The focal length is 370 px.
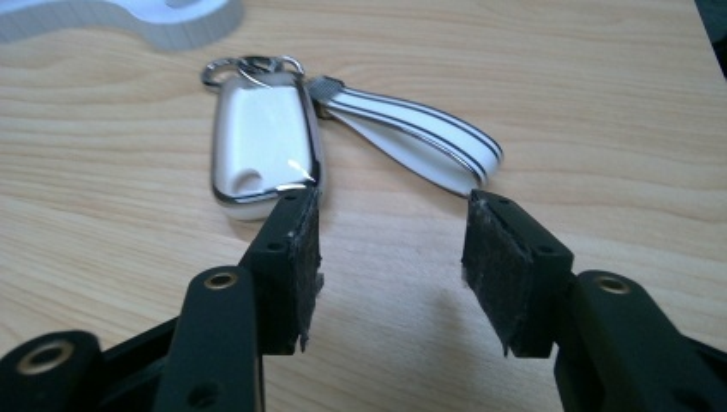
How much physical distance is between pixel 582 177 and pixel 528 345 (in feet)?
0.317

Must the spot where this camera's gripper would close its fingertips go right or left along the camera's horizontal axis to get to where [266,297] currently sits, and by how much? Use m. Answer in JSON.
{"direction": "left", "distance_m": 0.028}

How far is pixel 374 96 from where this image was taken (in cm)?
15.5

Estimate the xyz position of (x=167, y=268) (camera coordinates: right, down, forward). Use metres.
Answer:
(-0.069, 0.022, 0.130)

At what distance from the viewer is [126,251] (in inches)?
5.28

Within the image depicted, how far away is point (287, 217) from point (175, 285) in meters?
0.068

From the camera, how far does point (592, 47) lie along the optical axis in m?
0.191

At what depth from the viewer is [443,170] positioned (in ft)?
0.467

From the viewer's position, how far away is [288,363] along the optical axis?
0.367 ft

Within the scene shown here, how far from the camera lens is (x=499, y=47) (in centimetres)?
19.2

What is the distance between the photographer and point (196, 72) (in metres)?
0.189

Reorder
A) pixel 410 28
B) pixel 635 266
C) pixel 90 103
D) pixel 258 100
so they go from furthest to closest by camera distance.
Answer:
1. pixel 410 28
2. pixel 90 103
3. pixel 258 100
4. pixel 635 266

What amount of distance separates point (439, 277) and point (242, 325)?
8.2cm

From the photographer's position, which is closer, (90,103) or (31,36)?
(90,103)

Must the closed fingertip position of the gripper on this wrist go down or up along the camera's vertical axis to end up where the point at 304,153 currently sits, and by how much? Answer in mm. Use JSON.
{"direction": "up", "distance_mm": 26}

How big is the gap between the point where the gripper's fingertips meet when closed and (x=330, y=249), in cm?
3.0

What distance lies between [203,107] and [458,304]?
0.468 ft

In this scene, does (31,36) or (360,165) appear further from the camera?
(31,36)

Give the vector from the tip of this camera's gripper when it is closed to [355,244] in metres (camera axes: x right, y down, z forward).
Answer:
(-0.011, 0.007, 0.021)

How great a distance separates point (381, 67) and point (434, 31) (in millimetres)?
42

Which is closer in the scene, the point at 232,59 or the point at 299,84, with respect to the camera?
the point at 299,84

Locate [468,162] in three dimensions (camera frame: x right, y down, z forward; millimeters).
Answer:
(37, -15, 132)

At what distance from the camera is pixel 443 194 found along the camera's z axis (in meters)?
0.144

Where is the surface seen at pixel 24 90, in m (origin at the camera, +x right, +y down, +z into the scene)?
(-0.170, -0.058, 0.186)

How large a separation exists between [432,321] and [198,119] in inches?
5.31

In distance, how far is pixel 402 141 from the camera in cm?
15.0

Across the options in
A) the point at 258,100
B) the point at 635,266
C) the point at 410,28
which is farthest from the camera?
the point at 410,28
